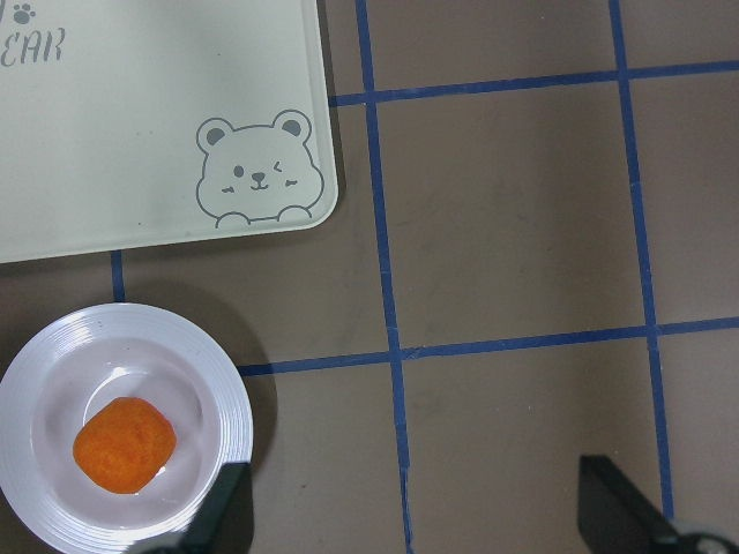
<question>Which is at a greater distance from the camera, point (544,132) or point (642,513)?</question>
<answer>point (544,132)</answer>
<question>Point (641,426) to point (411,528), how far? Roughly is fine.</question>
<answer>about 230 mm</answer>
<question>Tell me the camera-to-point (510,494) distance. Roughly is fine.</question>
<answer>about 490 mm</answer>
